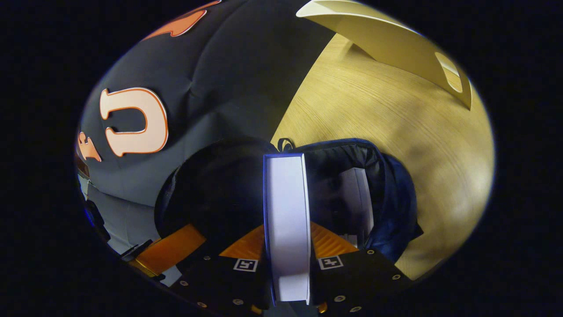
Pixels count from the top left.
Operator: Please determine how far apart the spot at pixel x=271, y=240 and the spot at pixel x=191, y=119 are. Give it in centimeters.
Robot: 40.6 centimeters.
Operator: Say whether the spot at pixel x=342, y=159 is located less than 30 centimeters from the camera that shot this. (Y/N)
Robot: Y.
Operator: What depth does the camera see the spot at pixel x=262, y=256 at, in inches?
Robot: 3.3 inches.
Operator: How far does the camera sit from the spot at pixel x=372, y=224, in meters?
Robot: 0.147 meters.
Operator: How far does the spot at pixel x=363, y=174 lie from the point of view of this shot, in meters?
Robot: 0.181 meters.
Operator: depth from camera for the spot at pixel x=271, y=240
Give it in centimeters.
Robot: 9.8 centimeters.
